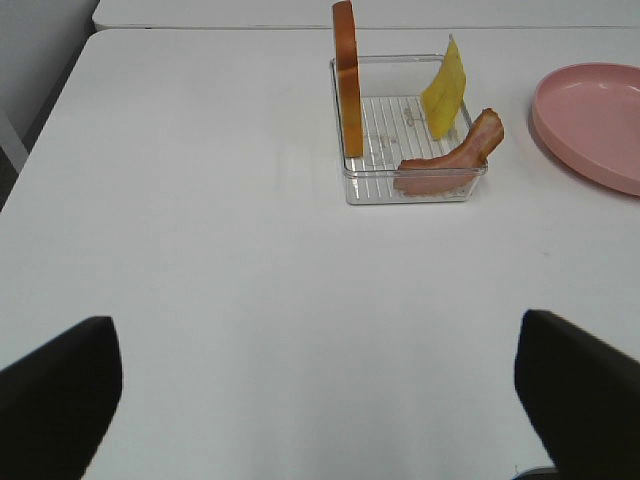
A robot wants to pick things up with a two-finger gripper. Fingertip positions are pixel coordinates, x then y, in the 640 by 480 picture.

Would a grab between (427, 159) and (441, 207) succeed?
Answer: Yes

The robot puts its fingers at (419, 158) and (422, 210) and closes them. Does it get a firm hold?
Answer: Yes

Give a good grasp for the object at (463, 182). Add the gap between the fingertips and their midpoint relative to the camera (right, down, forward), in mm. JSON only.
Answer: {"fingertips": [[405, 158], [418, 203]], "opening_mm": 62, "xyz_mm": [92, -37, 485]}

